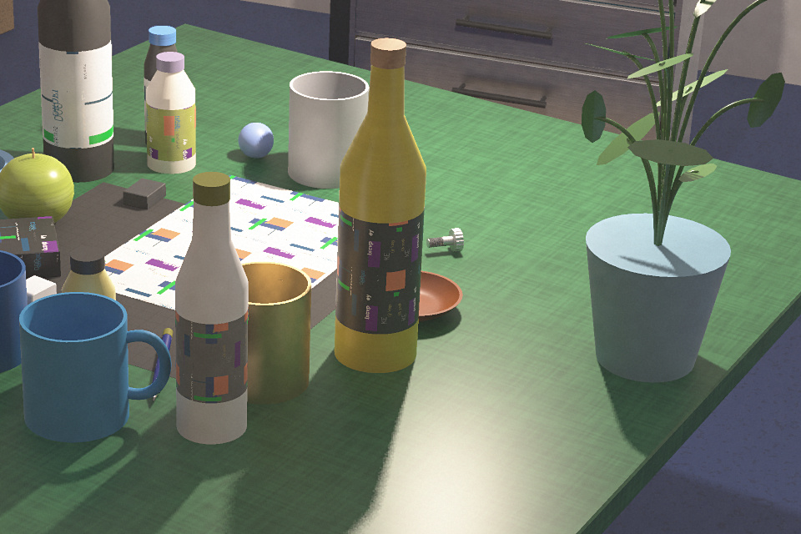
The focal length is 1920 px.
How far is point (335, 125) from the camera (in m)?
2.063
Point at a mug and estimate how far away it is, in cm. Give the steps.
Position in the image: (277, 332)
Opposite edges: (275, 262), (281, 401)
Size in pixels = sqrt((281 - 275)^2 + (401 - 262)^2) = 139 px
Actual size: about 12.5 cm
Depth = focal length * actual size / size in pixels = 1920 * 12.5 / 139 = 172.7 cm
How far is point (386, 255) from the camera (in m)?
1.686
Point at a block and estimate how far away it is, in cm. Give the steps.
Position in the image: (144, 193)
Opposite edges: (126, 189), (162, 197)
Size in pixels = sqrt((162 - 126)^2 + (197 - 189)^2) = 37 px
Actual size: about 3.9 cm
Depth = focal length * actual size / size in pixels = 1920 * 3.9 / 37 = 202.4 cm
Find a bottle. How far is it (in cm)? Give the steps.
Position in the image: (170, 117)
Opposite edges: (169, 52), (171, 173)
Size in pixels = sqrt((171 - 169)^2 + (173 - 52)^2) = 121 px
Actual size: about 13.3 cm
Depth = focal length * actual size / size in pixels = 1920 * 13.3 / 121 = 211.0 cm
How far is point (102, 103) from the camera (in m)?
2.056
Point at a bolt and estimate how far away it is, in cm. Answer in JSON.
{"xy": [450, 240], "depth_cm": 195.9}
